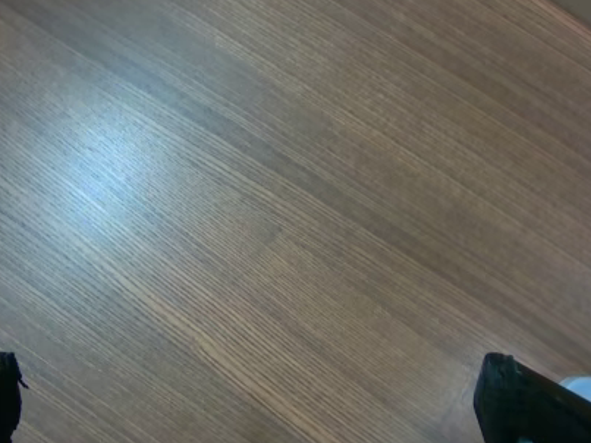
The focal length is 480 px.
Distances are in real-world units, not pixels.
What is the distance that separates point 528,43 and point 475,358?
9.67 inches

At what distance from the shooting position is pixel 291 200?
33.6cm

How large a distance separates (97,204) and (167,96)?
93mm

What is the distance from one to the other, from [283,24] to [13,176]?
0.226 metres

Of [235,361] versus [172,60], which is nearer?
[235,361]

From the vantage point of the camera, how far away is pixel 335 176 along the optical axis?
13.54 inches

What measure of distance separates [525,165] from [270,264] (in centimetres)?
20.4

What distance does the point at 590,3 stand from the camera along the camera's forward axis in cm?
39.4

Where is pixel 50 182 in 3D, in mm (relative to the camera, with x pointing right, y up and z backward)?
(-169, 27, -313)

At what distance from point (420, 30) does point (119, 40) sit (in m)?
0.230

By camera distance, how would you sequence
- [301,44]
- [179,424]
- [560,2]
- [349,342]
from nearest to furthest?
[179,424] → [349,342] → [301,44] → [560,2]

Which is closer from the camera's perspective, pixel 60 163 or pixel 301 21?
pixel 60 163

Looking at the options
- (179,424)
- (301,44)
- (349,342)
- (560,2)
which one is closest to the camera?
(179,424)

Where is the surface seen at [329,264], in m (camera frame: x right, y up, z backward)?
(0.022, -0.030, -0.332)

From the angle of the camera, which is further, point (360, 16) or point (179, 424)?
point (360, 16)

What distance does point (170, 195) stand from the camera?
12.76 inches

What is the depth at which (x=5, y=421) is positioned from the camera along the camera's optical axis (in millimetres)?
86

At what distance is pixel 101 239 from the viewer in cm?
31.2

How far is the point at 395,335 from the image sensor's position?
0.331 metres

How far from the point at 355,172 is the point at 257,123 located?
0.258ft

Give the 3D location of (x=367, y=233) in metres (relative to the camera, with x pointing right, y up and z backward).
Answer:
(0.049, -0.009, -0.340)

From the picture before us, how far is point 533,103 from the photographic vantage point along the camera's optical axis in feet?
1.236

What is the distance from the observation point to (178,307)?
312 millimetres
